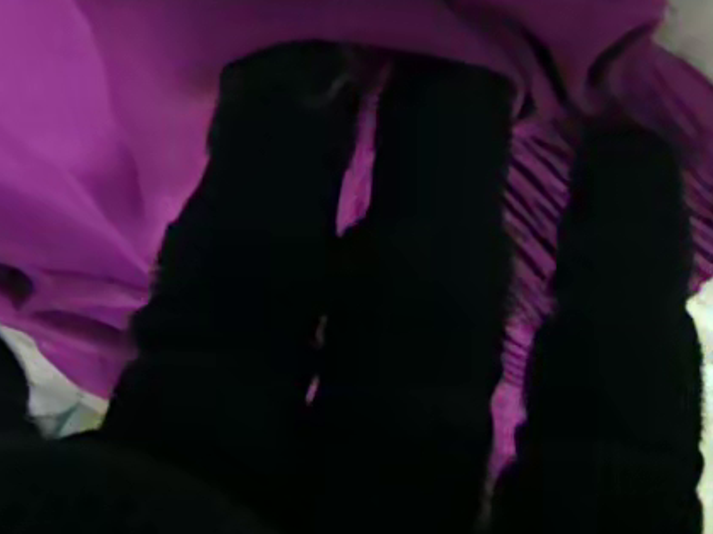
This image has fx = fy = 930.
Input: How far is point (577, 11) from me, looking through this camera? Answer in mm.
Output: 107 mm or so.
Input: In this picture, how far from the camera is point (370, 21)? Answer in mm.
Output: Around 109 mm.
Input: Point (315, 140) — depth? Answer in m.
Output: Approximately 0.101 m.
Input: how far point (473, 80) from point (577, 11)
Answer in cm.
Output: The distance is about 1.4 cm.
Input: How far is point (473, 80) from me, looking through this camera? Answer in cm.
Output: It's roughly 11.0 cm from the lens.
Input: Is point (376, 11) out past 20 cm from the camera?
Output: No
